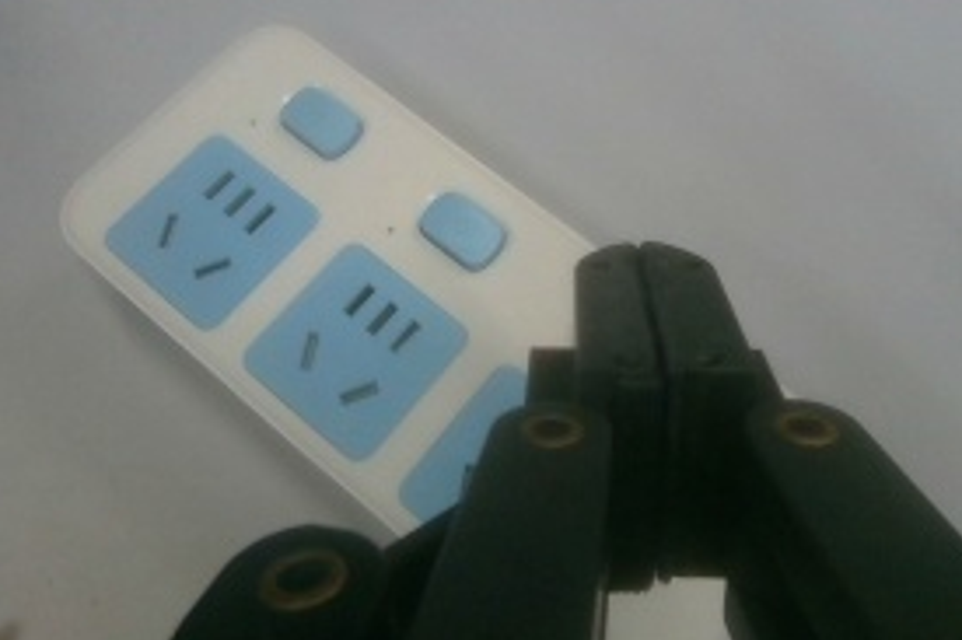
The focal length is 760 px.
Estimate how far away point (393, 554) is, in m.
0.06
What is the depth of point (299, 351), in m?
0.15
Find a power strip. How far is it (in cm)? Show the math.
Position in the image: (344, 264)
Endpoints: (228, 387), (438, 134)
Span in the image = √((438 - 228)² + (387 - 134)²) = 329 px
Physical span ≈ 6.9 cm
Distance from the camera = focal length × physical span / span in the image = 760 × 6.9 / 329 = 15.9 cm
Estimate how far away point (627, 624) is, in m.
0.13
